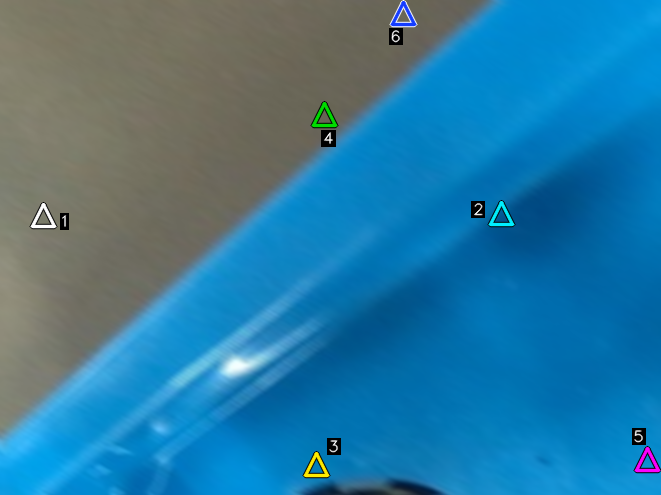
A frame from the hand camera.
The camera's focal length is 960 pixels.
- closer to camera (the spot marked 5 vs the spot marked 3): The spot marked 5.
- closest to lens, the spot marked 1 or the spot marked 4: The spot marked 4.
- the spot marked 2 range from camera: 14.9 centimeters.
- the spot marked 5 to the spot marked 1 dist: 12.4 centimeters.
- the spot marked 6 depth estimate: 14.6 centimeters.
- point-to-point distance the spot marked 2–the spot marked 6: 3.3 centimeters.
